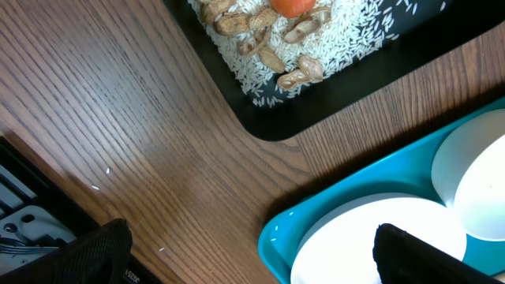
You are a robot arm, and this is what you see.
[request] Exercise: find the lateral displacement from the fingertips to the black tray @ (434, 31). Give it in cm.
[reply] 12.5 cm to the right
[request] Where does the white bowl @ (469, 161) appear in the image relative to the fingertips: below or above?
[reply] above
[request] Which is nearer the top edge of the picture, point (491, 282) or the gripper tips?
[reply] the gripper tips
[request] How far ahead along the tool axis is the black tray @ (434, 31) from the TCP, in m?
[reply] around 0.120 m
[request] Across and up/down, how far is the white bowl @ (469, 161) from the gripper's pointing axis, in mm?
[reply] 165 mm to the right; 26 mm down
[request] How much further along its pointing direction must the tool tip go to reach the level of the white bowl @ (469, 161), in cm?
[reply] around 9.7 cm
